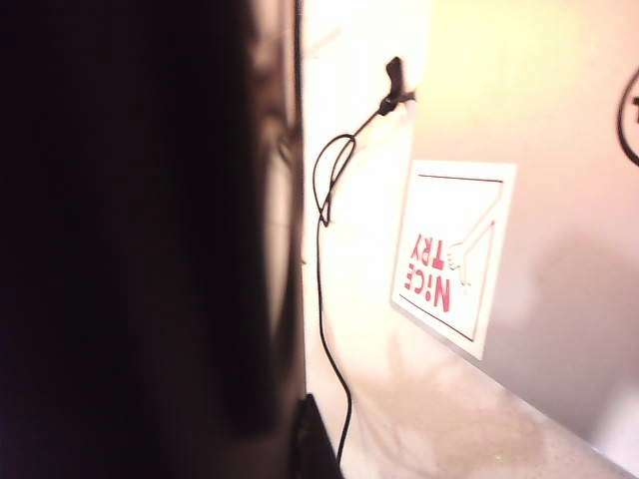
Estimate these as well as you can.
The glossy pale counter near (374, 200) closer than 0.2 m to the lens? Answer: No
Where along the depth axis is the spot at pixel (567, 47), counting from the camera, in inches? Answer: 6.9 in
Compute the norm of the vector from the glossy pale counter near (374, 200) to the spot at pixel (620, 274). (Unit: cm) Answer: 24.2 cm
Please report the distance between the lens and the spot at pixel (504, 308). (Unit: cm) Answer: 19.8 cm
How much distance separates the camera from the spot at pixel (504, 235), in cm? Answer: 20.1 cm
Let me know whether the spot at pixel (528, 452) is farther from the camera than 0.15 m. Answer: Yes
